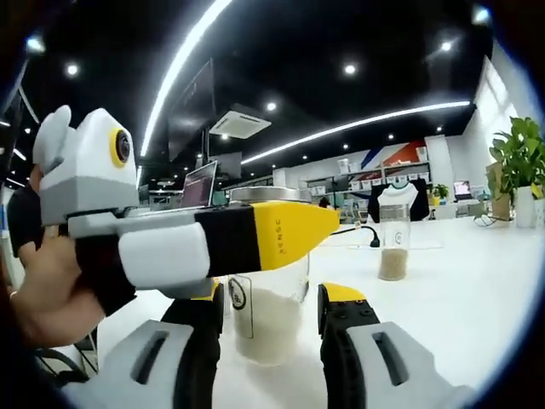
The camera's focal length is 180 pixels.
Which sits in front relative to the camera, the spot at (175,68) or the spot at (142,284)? The spot at (142,284).
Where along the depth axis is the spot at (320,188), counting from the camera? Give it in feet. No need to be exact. The spot at (320,188) sits about 18 feet away.
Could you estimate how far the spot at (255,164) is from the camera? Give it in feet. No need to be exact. I'd estimate 19 feet.
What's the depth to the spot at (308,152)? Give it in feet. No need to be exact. Looks like 18 feet.
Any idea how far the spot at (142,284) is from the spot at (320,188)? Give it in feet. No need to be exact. approx 19 feet
